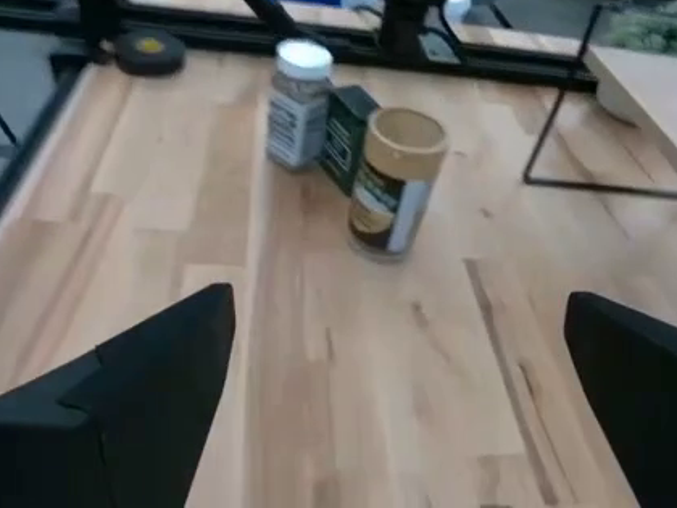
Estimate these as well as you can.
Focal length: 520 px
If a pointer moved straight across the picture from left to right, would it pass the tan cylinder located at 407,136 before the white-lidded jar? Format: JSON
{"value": "no"}

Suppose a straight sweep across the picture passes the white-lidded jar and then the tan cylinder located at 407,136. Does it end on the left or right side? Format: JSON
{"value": "right"}

